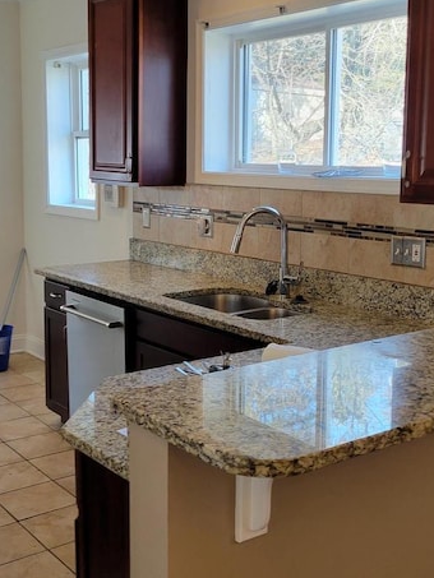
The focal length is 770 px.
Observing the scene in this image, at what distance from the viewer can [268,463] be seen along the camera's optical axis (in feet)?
3.83

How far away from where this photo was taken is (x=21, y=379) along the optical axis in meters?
5.24

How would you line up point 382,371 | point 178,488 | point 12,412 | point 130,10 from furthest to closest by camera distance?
point 12,412 > point 130,10 > point 382,371 > point 178,488

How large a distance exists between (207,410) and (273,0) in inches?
97.5

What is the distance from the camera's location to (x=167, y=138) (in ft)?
12.9

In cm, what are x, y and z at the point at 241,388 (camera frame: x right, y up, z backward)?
(5, -20, -155)

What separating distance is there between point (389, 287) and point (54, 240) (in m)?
3.07

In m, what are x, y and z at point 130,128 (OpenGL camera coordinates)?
(-0.43, 0.81, -3.85)

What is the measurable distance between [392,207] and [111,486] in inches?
68.2

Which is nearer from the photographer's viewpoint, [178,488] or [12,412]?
[178,488]

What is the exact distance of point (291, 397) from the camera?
1493mm

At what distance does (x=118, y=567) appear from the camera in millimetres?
1628

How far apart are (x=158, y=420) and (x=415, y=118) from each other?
147 centimetres

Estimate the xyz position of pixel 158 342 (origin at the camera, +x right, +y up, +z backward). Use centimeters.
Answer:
(-24, -22, -326)

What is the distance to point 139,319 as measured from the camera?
3.37 meters

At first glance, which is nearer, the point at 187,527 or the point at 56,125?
the point at 187,527

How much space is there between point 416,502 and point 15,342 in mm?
4625

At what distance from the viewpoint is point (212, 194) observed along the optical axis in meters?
3.87

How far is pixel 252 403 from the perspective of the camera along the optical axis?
1.44m

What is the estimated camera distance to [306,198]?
131 inches

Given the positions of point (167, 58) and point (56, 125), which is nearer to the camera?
point (167, 58)

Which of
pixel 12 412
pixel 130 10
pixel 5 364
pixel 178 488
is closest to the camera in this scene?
pixel 178 488

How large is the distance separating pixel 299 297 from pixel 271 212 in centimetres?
38
